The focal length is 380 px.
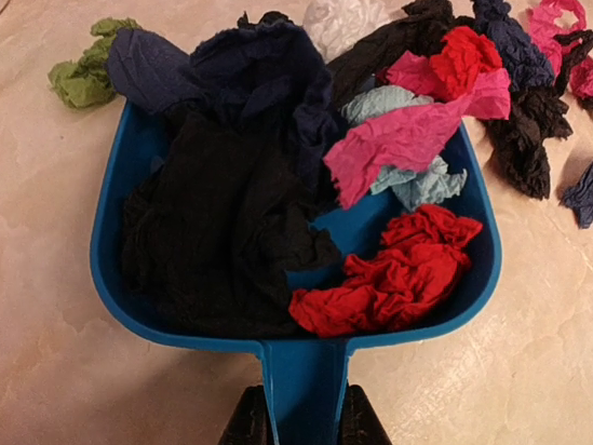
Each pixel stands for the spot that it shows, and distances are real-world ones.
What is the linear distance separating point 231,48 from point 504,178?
141 millimetres

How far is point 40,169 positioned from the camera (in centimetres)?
14.5

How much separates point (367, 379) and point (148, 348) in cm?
8.0

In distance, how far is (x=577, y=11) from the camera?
219 millimetres

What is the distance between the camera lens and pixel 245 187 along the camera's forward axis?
0.326 ft

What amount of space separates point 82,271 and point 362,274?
0.346 ft

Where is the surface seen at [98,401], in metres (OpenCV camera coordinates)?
(-0.072, 0.065, 0.116)

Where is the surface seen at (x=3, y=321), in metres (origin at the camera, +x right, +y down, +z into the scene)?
(-0.119, 0.041, 0.120)

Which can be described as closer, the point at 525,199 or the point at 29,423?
the point at 29,423

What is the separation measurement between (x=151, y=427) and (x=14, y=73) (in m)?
0.196

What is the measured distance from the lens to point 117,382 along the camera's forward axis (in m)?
0.119

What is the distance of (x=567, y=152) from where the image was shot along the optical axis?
0.597ft

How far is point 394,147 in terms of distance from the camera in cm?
10.5

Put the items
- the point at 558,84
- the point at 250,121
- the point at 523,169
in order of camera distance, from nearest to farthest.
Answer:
the point at 250,121 < the point at 523,169 < the point at 558,84

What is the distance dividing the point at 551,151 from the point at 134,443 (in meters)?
0.243

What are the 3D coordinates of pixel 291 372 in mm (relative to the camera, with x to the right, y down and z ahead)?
(-1, 35, 85)

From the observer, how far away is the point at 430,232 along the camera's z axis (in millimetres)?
106

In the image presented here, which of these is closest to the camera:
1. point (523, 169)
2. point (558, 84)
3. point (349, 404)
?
point (349, 404)

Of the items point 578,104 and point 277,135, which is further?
point 578,104

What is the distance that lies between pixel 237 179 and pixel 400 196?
5.3 centimetres

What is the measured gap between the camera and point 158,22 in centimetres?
18.4

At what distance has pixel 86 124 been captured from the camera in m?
0.156

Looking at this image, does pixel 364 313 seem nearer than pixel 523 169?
Yes
